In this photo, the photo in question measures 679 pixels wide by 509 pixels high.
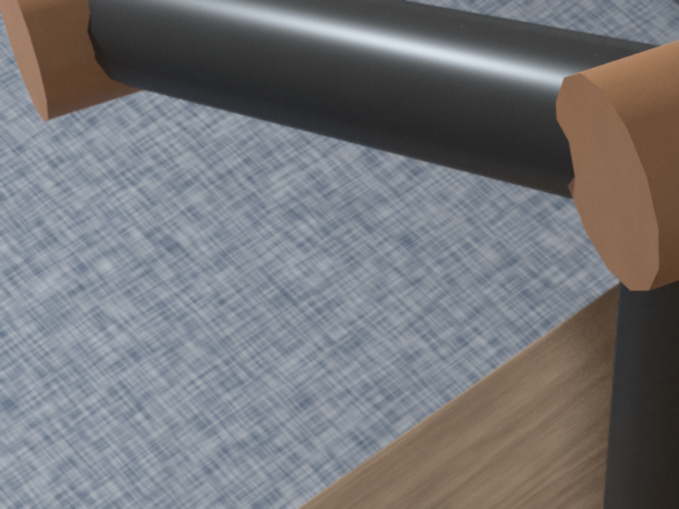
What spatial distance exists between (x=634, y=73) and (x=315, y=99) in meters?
0.187

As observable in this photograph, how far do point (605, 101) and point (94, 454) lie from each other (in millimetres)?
1459

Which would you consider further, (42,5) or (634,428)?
(42,5)

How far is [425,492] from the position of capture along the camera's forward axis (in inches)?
48.29

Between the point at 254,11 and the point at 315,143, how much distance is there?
1439mm

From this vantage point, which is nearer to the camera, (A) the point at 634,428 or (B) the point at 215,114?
(A) the point at 634,428

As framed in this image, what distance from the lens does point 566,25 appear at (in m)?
2.508

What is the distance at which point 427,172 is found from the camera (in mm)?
2388

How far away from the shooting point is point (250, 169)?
239.4 cm

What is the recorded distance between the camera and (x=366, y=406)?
7.265ft

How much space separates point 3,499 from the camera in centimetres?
215.8

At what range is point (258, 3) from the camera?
976 mm

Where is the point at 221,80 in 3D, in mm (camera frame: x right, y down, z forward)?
(-49, -73, 989)

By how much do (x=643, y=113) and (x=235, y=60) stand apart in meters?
0.249

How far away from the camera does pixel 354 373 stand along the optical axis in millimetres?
2238

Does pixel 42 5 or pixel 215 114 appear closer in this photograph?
pixel 42 5

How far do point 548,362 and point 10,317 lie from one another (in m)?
1.097

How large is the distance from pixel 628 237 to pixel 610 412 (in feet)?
0.489

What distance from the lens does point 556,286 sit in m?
2.297

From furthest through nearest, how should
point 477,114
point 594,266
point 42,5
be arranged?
1. point 594,266
2. point 42,5
3. point 477,114

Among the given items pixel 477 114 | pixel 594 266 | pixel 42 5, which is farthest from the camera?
pixel 594 266

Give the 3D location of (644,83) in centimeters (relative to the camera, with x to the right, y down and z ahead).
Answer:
(10.1, -5.7, 78.2)

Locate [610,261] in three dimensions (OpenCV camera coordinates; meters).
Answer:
(0.095, 0.002, 0.827)
